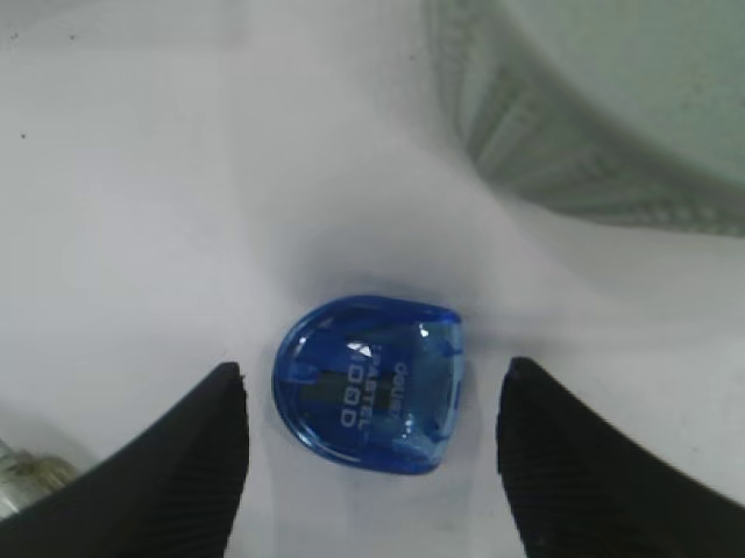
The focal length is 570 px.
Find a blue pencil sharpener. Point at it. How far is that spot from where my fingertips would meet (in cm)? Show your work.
Where the fingertips would meet: pixel (369, 376), depth ≈ 12.1 cm
Blue pencil sharpener: pixel (373, 385), depth ≈ 12.0 cm
Forward = object depth - fingertip depth = 12.0 - 12.1 = -0.1 cm
Right of the fingertips ≈ 0.1 cm
Down from the fingertips ≈ 0.2 cm
Distance = sqrt(forward^2 + right^2 + down^2) = sqrt((-0.1)^2 + 0.1^2 + 0.2^2) = 0.2 cm
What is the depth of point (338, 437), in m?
0.120
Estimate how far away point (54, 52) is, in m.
0.144
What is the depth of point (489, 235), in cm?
13.8
